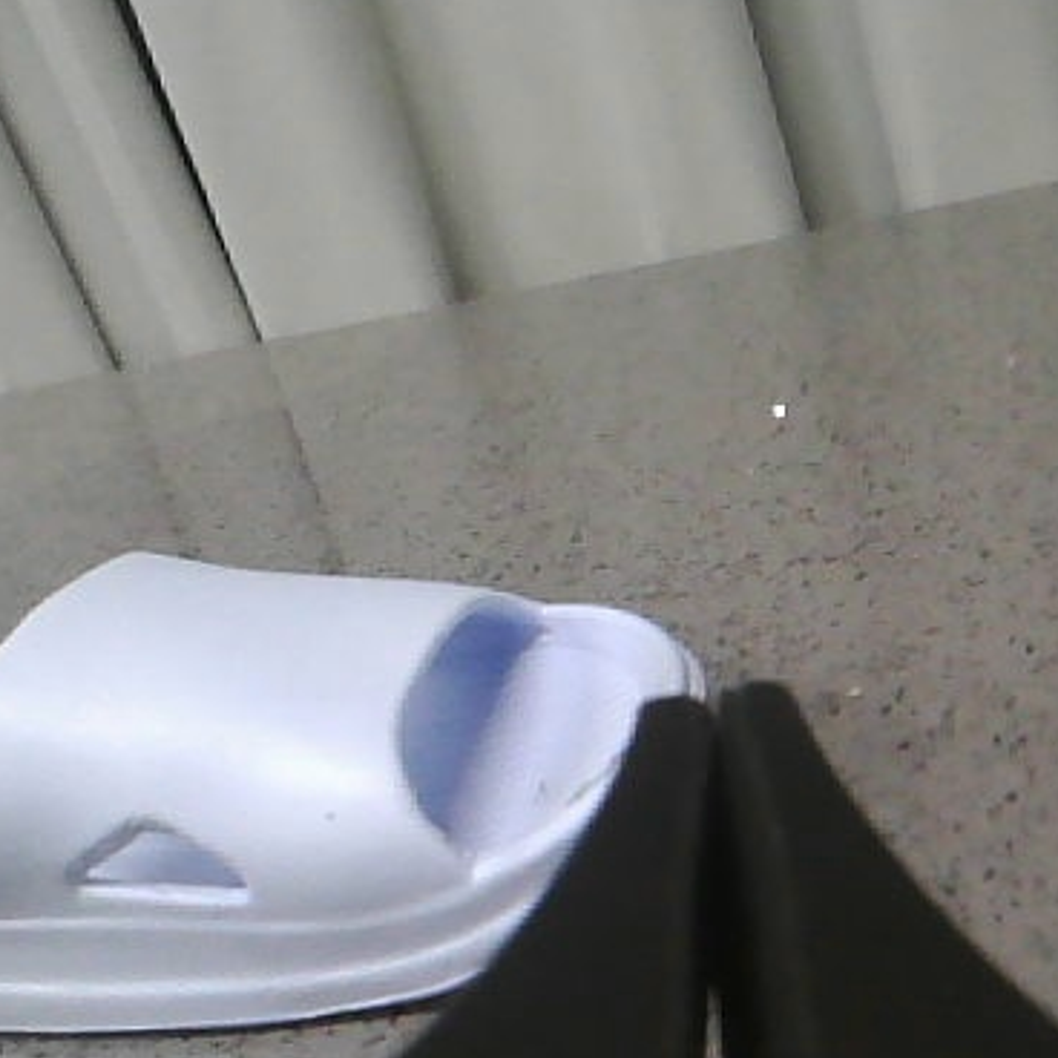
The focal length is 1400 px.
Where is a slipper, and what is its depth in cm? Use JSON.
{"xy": [219, 800], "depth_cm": 23.4}
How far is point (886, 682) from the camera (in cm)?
29.1
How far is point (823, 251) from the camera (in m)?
0.597
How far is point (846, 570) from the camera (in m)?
0.338
